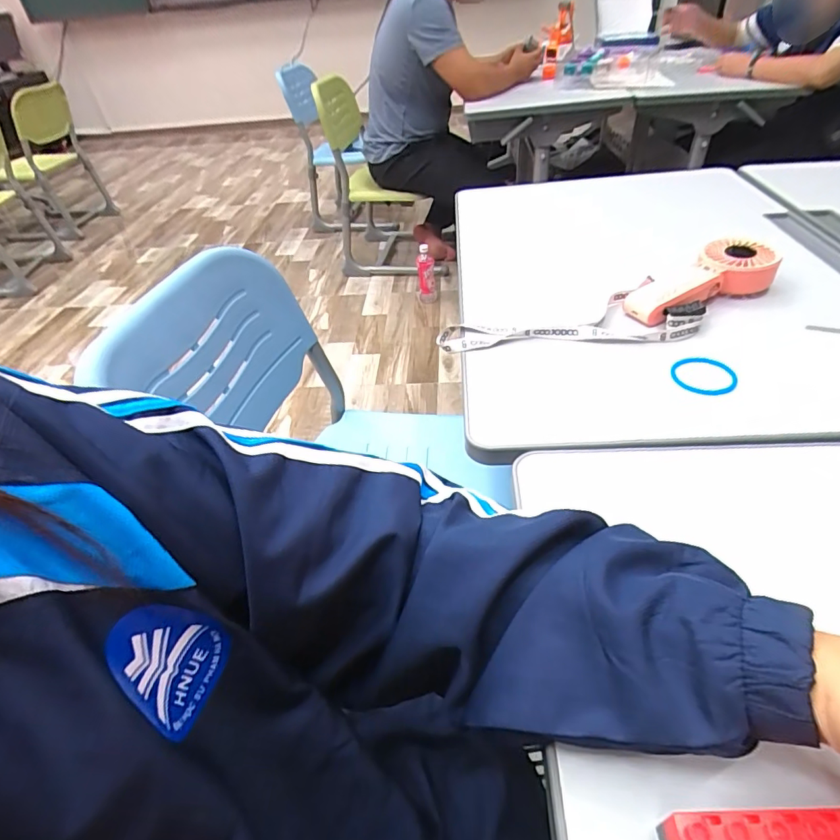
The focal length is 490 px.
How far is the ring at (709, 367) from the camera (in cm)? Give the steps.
Endpoints: (669, 371), (738, 381)
Physical span ~ 6.5 cm
Span in the image = sqrt((738 - 669)**2 + (381 - 371)**2) = 70 px
Distance from the camera = focal length * physical span / span in the image = 490 * 6.5 / 70 = 45.5 cm
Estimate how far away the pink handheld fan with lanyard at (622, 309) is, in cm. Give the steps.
Endpoints: (450, 351), (771, 248)
Physical span ~ 36.5 cm
Span in the image = sqrt((771 - 450)**2 + (351 - 248)**2) = 337 px
Distance from the camera = focal length * physical span / span in the image = 490 * 36.5 / 337 = 53.1 cm
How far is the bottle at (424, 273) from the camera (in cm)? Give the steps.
Endpoints: (424, 243), (429, 303)
Physical span ~ 21.9 cm
Span in the image = sqrt((429 - 424)**2 + (303 - 243)**2) = 60 px
Distance from the camera = focal length * physical span / span in the image = 490 * 21.9 / 60 = 178.8 cm
